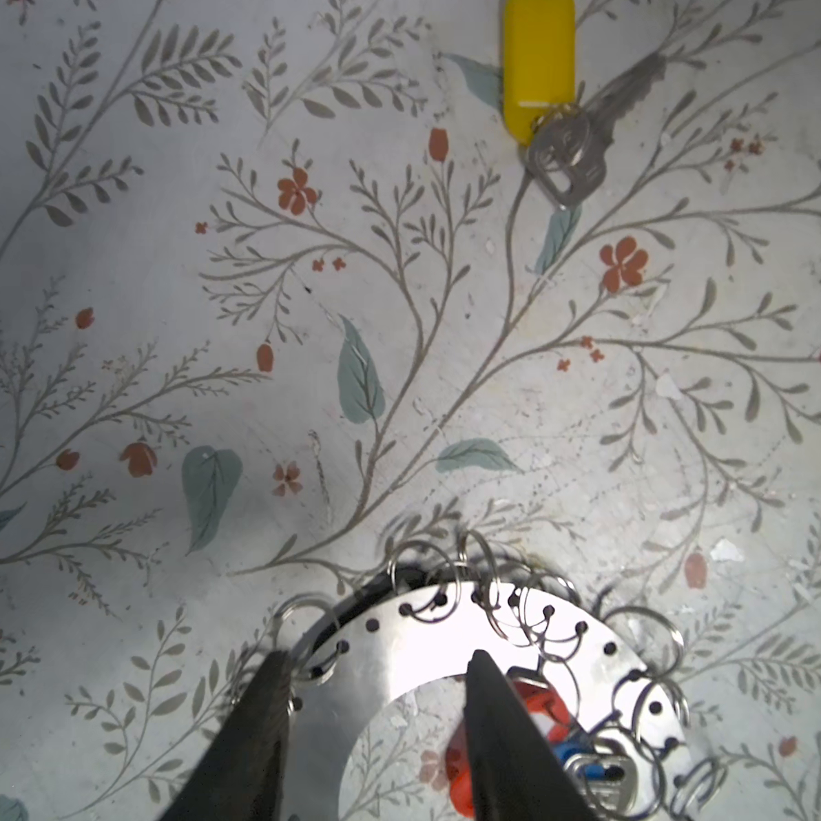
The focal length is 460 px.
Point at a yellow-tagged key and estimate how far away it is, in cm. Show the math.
Position in the image: (541, 73)
Edges: (502, 73), (574, 73)
Apparent span = 574 − 502 = 72 px
Real span ≈ 2.2 cm
Distance from the camera = focal length × real span ÷ apparent span = 460 × 2.2 ÷ 72 = 14.1 cm
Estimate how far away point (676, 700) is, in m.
0.150
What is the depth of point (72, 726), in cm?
15.7
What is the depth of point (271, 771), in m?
0.079
